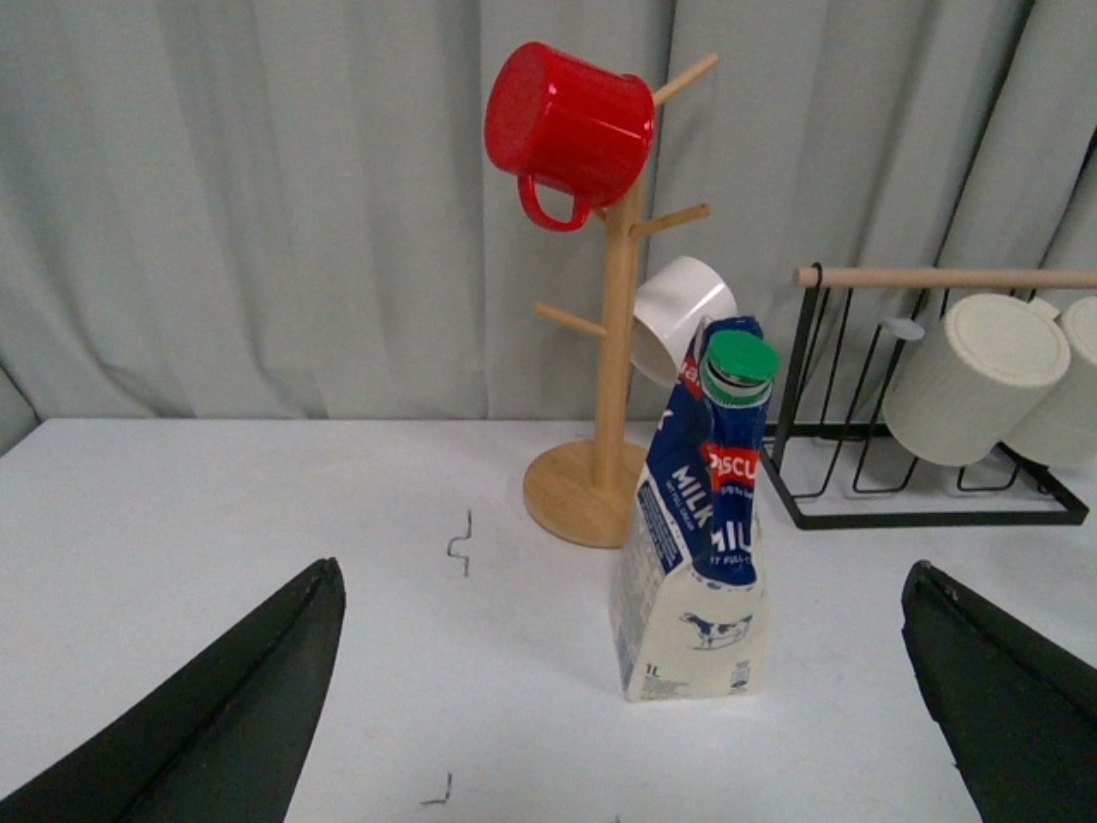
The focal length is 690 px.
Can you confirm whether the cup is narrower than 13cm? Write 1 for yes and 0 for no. 1
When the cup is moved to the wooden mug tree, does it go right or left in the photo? Left.
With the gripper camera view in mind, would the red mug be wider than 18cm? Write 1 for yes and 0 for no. 0
